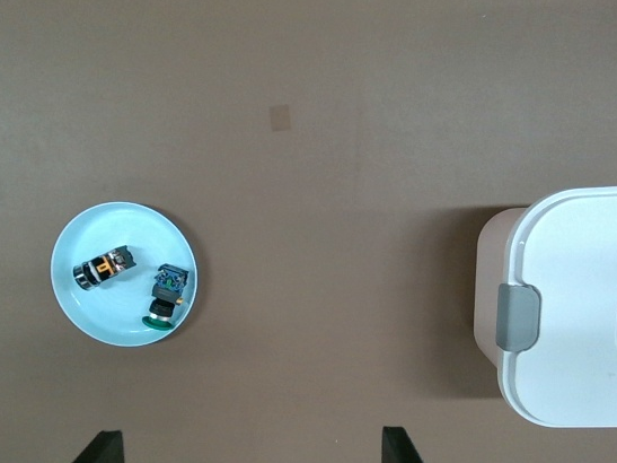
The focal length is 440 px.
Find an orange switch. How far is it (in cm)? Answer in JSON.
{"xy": [105, 267], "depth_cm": 52.9}
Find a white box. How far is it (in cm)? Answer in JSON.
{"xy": [579, 306], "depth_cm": 40.7}
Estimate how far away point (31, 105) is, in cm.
52.9
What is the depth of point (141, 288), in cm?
56.6
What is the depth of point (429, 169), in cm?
53.7
